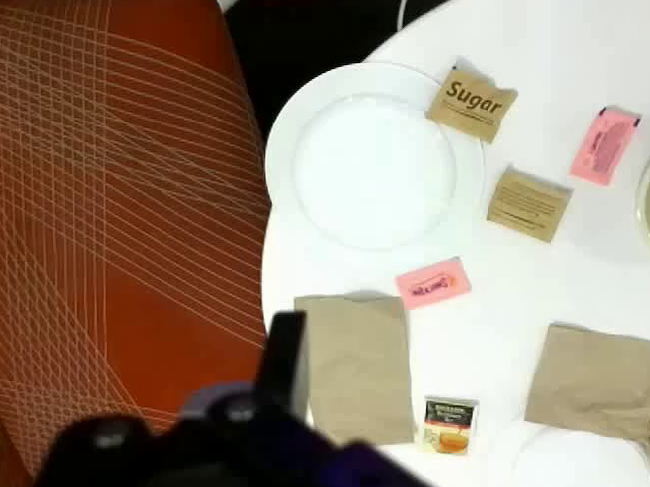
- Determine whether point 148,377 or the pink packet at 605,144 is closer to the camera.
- Going with the pink packet at 605,144.
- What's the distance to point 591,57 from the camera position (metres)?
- 0.565 m from the camera.
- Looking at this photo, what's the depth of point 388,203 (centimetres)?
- It's roughly 62.6 cm from the lens.
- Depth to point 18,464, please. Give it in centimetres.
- Close to 110.2 cm.
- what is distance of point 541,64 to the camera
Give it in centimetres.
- Estimated at 57.0 cm.
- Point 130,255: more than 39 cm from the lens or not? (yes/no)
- yes
